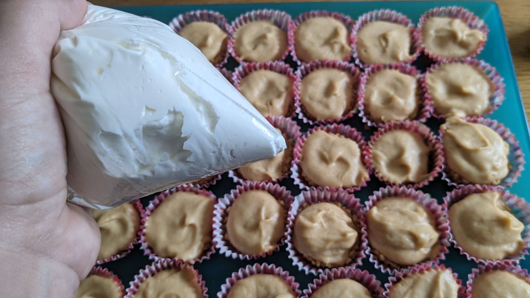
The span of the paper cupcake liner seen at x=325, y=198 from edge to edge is 4.7 centimeters.
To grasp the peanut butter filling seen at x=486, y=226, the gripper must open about 4.3 centimeters.
